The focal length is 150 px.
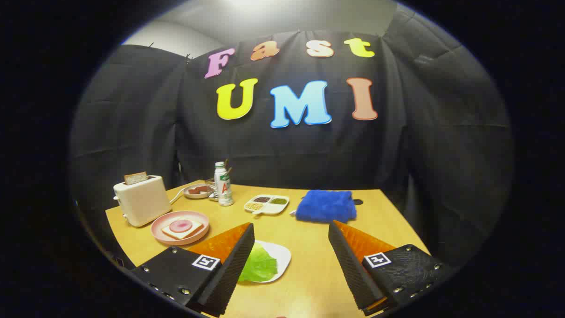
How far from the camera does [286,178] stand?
828 millimetres

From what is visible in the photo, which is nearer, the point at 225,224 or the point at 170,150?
the point at 225,224

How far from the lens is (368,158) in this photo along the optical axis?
697mm

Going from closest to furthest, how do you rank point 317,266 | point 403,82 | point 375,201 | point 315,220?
1. point 317,266
2. point 315,220
3. point 375,201
4. point 403,82

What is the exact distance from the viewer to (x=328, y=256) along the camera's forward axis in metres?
0.259

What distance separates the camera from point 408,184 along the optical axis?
0.603 meters

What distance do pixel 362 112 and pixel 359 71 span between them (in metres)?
0.305

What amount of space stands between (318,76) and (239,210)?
2.849 feet

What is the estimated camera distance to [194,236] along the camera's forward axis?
0.280m

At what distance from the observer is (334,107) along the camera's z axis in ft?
2.347

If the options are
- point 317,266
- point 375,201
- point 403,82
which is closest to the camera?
point 317,266

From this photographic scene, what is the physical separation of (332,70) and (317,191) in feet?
2.496

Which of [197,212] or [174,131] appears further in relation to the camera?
[174,131]

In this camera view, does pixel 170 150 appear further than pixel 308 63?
Yes

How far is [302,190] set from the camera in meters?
0.706

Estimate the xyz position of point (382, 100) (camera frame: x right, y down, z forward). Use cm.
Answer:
(54.0, -37.4, 62.9)

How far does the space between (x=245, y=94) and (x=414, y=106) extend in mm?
1008

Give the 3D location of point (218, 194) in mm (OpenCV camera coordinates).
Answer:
(-263, 166, 561)

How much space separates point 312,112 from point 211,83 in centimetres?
82.2

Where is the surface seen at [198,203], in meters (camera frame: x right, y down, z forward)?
(-0.379, 0.225, 0.565)

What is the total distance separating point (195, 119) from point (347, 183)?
1.145 m

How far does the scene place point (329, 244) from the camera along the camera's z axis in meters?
0.304

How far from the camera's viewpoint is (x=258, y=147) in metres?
0.857
